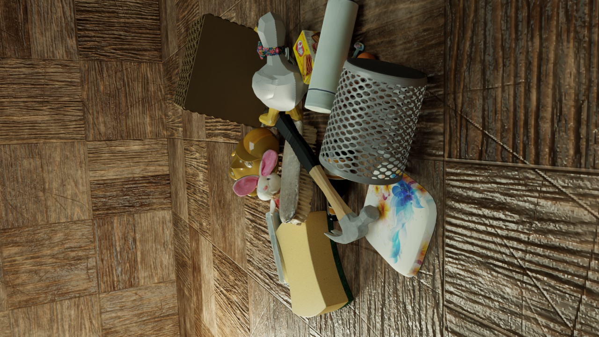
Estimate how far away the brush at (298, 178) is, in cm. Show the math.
Edge pixels: (300, 121), (294, 224)
Real size parallel to the image plane: about 25.1 cm
Apparent size = sqrt((300 - 294)^2 + (224 - 121)^2) = 103 px
Focal length: about 430 px
Distance from the camera = focal length * real size / apparent size = 430 * 25.1 / 103 = 104.8 cm
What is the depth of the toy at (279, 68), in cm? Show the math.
Edge pixels: (269, 12), (292, 119)
Real size parallel to the image plane: about 26.9 cm
Apparent size = sqrt((292 - 269)^2 + (119 - 12)^2) = 109 px
Distance from the camera = focal length * real size / apparent size = 430 * 26.9 / 109 = 106.1 cm
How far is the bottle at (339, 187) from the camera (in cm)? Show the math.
Edge pixels: (327, 168), (331, 220)
Real size parallel to the image plane: about 11.7 cm
Apparent size = sqrt((331 - 327)^2 + (220 - 168)^2) = 52 px
Distance from the camera = focal length * real size / apparent size = 430 * 11.7 / 52 = 96.8 cm
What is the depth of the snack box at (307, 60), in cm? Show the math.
Edge pixels: (316, 31), (305, 83)
Real size parallel to the image plane: about 12.1 cm
Apparent size = sqrt((316 - 305)^2 + (83 - 31)^2) = 53 px
Distance from the camera = focal length * real size / apparent size = 430 * 12.1 / 53 = 98.2 cm
